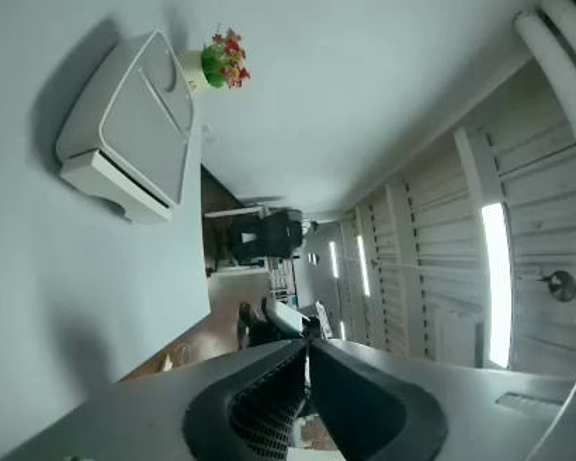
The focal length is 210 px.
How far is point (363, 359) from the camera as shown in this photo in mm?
79

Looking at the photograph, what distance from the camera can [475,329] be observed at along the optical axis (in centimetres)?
155.6

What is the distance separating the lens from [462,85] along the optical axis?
108.7 centimetres

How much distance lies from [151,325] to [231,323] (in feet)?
9.46

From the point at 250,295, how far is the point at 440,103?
422.6 cm

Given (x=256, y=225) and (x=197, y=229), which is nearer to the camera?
(x=197, y=229)

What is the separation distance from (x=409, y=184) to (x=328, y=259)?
211.0cm

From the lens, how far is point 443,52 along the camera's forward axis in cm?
85.7

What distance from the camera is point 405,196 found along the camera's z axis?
305.4 centimetres

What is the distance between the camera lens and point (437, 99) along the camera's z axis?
4.227 ft

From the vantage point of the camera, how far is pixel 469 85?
1.07 m

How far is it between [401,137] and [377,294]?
3.21 meters

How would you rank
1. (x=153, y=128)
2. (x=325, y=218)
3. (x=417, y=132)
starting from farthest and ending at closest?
1. (x=325, y=218)
2. (x=417, y=132)
3. (x=153, y=128)

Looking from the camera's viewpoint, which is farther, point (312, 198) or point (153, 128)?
point (312, 198)

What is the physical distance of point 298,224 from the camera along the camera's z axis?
2261mm

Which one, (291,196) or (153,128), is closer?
(153,128)

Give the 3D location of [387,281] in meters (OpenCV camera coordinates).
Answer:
(1.947, 1.029, 3.862)

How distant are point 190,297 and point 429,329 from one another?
343.7cm

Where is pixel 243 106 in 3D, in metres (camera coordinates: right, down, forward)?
(-0.336, -0.911, 1.410)

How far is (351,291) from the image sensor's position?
4.10 m

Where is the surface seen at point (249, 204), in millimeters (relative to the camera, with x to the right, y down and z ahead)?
(-747, -499, 4034)

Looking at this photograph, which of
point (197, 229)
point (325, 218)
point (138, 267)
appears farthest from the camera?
point (325, 218)

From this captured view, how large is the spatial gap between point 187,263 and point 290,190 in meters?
2.99
